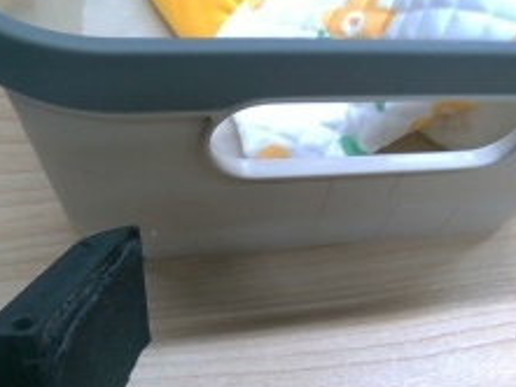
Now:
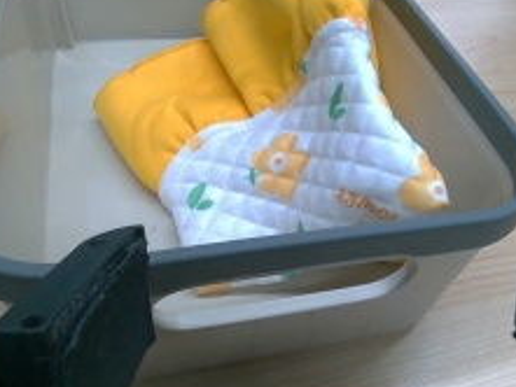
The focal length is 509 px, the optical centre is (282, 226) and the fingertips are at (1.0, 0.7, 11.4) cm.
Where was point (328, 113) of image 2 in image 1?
out of view
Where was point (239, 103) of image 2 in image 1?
out of view
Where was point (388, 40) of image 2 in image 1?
out of view
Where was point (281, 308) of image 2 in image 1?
[364, 167]
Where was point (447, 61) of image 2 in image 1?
out of view
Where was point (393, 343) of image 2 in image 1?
[471, 247]
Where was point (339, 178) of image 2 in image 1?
[436, 29]
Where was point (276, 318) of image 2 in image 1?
[357, 178]
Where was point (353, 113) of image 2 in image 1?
out of view
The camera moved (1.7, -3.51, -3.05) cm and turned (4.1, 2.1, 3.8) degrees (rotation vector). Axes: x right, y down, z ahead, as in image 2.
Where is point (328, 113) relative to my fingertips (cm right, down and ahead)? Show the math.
Same point in image 1: out of view, so can't triangulate
Estimated depth ≈ 20.9 cm
Right of the camera = (x − centre x) × depth / focal length = (328 − 282) × 20.9 / 509 = 1.9 cm
Down from the camera = (y − centre y) × depth / focal length = (113 − 226) × 20.9 / 509 = -4.6 cm
Offset = (right, down, depth) − fingertips = (1.9, -4.6, 20.9) − (1.0, 0.7, 11.4) = (0.9, -5.3, 9.5) cm
If I closed now, would that point be between the fingertips? no
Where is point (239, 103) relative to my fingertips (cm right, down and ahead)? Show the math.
Same point in image 1: out of view, so can't triangulate
Estimated depth ≈ 25.2 cm
Right of the camera = (x − centre x) × depth / focal length = (239 − 282) × 25.2 / 509 = -2.1 cm
Down from the camera = (y − centre y) × depth / focal length = (103 − 226) × 25.2 / 509 = -6.1 cm
Offset = (right, down, depth) − fingertips = (-2.1, -6.1, 25.2) − (1.0, 0.7, 11.4) = (-3.1, -6.8, 13.8) cm
If I closed now, would that point be between the fingertips? no
